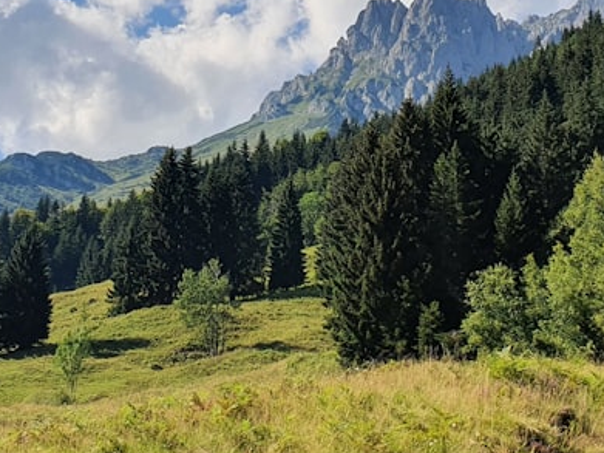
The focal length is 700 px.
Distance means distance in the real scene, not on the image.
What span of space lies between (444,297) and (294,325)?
72.9 feet

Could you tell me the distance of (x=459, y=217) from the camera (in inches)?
2103

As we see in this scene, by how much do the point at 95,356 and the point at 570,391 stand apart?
173 ft

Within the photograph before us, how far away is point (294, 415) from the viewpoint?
11.2m

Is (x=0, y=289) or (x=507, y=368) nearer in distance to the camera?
(x=507, y=368)

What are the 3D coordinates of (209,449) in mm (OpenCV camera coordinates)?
(-1352, 3156, 10034)

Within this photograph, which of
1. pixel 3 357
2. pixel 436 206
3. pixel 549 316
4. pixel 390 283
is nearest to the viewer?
pixel 549 316

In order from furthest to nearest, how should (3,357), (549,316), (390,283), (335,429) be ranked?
(3,357), (390,283), (549,316), (335,429)

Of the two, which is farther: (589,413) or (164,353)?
(164,353)

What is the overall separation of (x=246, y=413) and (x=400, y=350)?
3126 centimetres

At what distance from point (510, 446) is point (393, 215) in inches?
1341

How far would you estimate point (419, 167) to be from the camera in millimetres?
56830

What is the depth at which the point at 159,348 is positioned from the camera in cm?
6222

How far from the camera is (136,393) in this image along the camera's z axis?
4242 centimetres

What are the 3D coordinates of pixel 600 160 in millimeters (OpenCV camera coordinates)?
(18217, -4186, 44744)

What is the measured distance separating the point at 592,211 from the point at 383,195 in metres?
12.8

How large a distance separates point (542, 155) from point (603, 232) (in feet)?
138

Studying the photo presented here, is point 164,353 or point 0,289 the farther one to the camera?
point 0,289

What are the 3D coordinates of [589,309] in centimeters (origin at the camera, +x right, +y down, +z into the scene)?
(1366, 394, 3517)

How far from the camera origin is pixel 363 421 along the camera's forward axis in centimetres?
1066

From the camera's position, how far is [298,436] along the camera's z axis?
9890mm

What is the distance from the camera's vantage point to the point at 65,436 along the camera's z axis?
11.0 metres

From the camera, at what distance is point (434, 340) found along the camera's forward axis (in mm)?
41184
